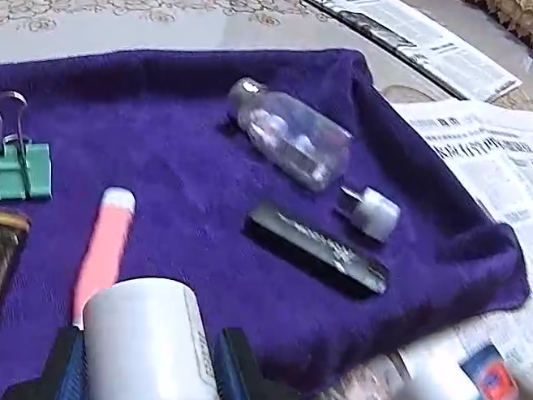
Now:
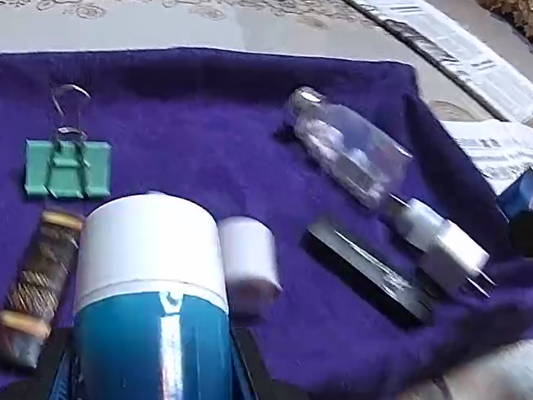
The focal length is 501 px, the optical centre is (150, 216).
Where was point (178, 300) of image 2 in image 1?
moved
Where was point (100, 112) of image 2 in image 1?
[44, 117]
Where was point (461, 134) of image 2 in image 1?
[416, 115]
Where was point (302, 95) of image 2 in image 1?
[242, 86]
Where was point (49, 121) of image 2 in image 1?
out of view
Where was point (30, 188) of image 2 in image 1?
out of view
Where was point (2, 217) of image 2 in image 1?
out of view
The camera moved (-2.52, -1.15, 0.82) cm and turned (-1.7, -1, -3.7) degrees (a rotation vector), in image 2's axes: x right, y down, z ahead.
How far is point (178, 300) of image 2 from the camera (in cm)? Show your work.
In image 1: it moved, so can't triangulate
Estimated depth ~ 10.1 cm
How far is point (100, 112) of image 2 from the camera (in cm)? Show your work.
In image 1: (44, 117)
Lens distortion: small
With the camera's turn undone = (44, 117) rotated by (1.7, 1, 3.7) degrees = (60, 95)
Shift in x = 60 - 100 = -40 px
Pixels from centre = 60 - 150 = -90 px
Depth = (focal length * move right - pixels from centre * move ahead) / shift = (501 * (-2.52) - (-90) * 0.82) / (-40) = (-1262.52 - (-73.8)) / (-40) = -1188.72 / (-40) = 29.7 cm
